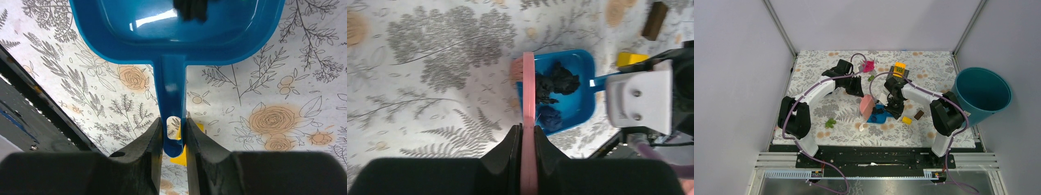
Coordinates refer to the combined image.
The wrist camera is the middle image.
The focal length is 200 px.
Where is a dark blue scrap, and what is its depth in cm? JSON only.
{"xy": [549, 118], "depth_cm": 29.0}
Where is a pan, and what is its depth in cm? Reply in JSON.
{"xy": [576, 67], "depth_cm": 30.0}
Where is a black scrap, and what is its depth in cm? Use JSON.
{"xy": [556, 80], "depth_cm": 26.9}
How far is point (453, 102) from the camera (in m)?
0.23
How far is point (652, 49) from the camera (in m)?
0.39
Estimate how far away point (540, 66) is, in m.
0.27
